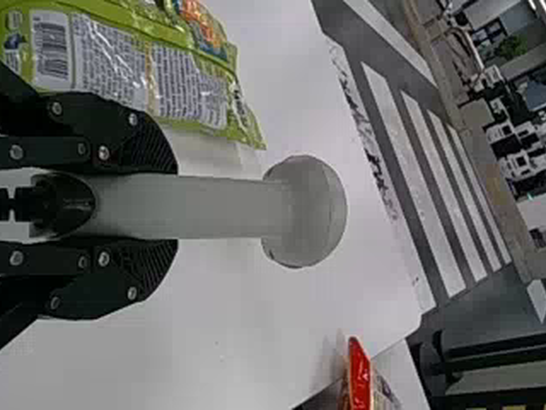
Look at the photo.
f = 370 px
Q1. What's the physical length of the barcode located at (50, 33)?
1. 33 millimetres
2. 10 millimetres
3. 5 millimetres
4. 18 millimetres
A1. 1

